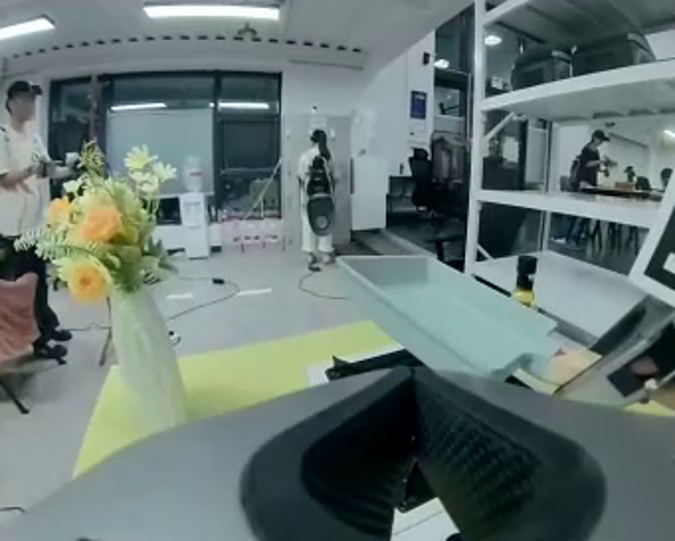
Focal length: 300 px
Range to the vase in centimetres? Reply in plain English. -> Seen from the camera, the vase lies at a depth of 34 cm.
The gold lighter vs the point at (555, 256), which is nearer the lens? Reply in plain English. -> I can't find the gold lighter in this picture.
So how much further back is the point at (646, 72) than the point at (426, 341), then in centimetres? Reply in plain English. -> How much farther the point at (646, 72) is than the point at (426, 341) from the camera: 20 cm.
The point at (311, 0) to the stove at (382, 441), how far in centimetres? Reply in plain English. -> There isn't a stove in this view.
